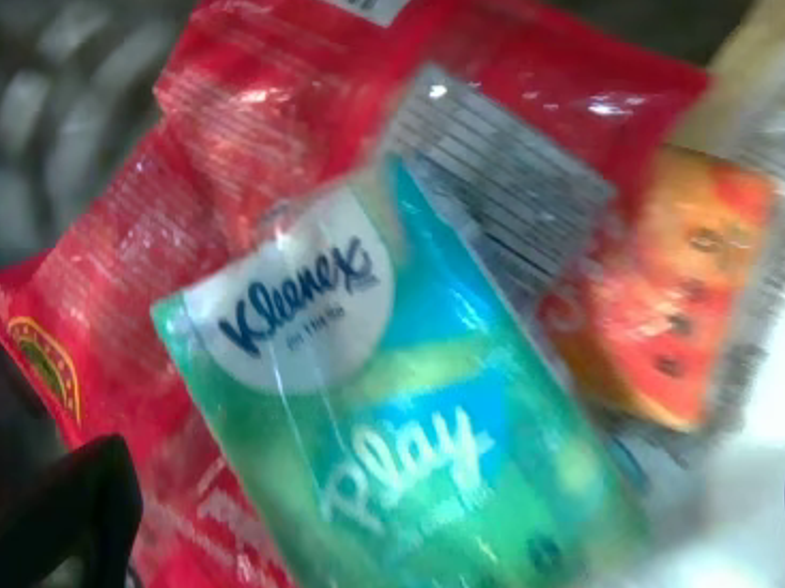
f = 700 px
Prompt: By how much, and which way, is the green packet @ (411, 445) off to the side of the gripper?
Response: Left: 0.008 m

Prompt: How much more must the gripper move forward for its fingers to be level with the green packet?
Response: ~0.011 m

